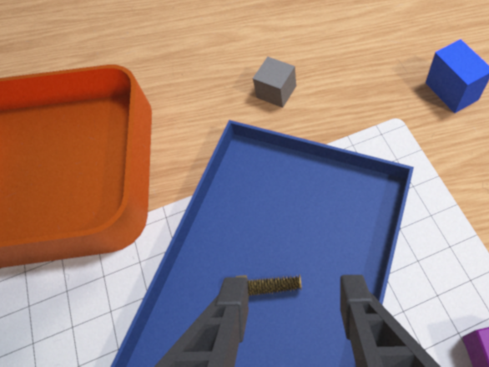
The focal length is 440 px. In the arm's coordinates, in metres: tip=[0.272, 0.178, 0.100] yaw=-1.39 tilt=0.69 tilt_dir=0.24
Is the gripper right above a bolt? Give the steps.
Bolt: pixel (273, 285)
Where the gripper would land if lowered straight down: (308, 355)
Gap right in the picture ≈ -0.023 m
Gap up in the picture ≈ 0.045 m
Picture right, in the arm's axes = (cos(yaw), sin(yaw)) = (cos(-1.39), sin(-1.39)) = (0.180, -0.984)
Picture up, in the arm's axes = (-sin(yaw), cos(yaw)) = (0.984, 0.180)
Move = gap right × picture right + gap up × picture up = -0.023 × (0.180, -0.984) + 0.045 × (0.984, 0.180) = (0.040, 0.031) m
New position = tip + move = (0.272, 0.178) + (0.040, 0.031) = (0.312, 0.209) m
Distance to move = √(0.040² + 0.031²) = 0.051 m
Lined up (within 0.02 m)? 0.051 ≥ 0.02, so no
